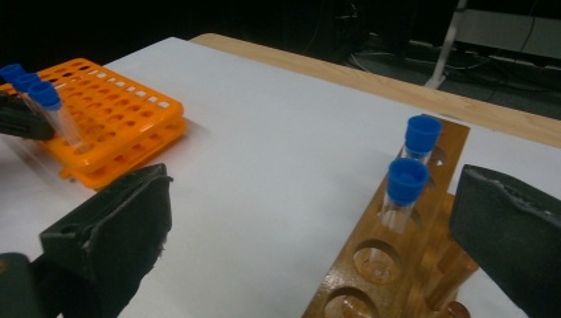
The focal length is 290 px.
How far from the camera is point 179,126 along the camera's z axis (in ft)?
1.095

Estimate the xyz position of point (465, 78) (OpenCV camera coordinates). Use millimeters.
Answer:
(1046, -450, 1613)

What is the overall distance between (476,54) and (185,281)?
7.110 feet

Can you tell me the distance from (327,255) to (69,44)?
1.154 meters

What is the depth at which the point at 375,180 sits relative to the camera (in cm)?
28.6

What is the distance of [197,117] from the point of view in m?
0.385

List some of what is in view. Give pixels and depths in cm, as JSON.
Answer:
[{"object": "wooden rack", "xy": [397, 264], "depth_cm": 13.9}]

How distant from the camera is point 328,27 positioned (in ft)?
4.942

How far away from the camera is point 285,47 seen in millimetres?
1547

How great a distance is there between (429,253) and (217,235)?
0.554 ft

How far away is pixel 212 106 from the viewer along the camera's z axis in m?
0.401

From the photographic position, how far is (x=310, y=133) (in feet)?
1.140

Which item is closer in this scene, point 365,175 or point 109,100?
point 365,175

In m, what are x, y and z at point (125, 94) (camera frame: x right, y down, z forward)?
(-0.185, -0.076, 0.342)

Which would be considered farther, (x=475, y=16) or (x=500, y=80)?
(x=500, y=80)

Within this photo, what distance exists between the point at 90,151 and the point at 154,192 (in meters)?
0.238

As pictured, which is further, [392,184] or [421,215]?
[421,215]

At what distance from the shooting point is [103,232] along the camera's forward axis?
0.057 metres
